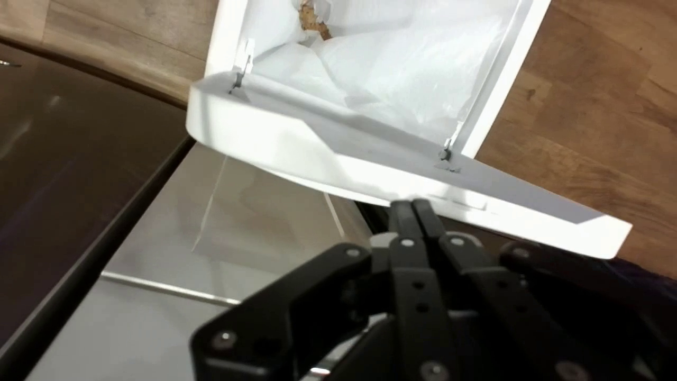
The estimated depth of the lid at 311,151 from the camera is 169 millimeters.
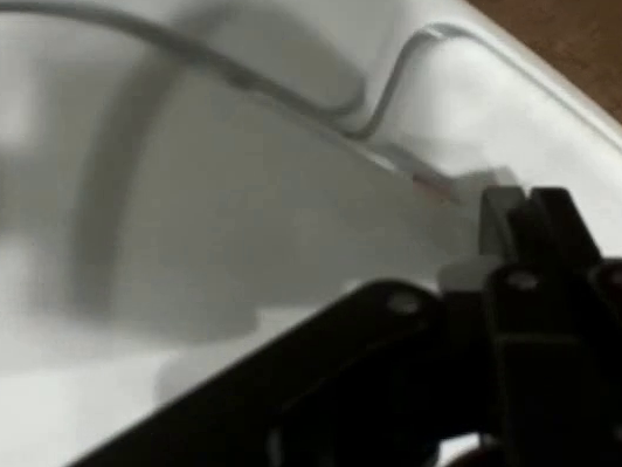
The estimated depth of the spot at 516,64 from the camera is 175 millimeters.
